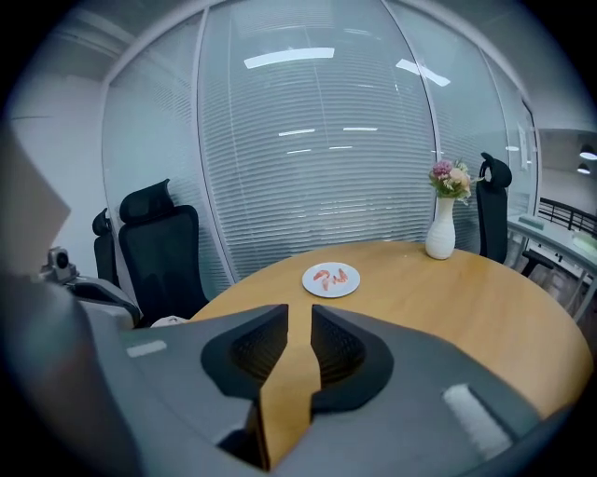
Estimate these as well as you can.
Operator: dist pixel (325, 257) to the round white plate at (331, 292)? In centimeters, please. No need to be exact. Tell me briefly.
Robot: Somewhere around 17 centimeters.
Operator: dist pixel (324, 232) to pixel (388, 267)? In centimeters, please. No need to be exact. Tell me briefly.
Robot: Somewhere around 30 centimeters.
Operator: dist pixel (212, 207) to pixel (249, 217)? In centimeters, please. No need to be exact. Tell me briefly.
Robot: Somewhere around 19 centimeters.
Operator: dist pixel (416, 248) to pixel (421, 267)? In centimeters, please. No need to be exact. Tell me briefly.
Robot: Somewhere around 13 centimeters.
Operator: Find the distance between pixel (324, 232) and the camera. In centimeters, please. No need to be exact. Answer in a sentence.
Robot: That's 61 centimeters.
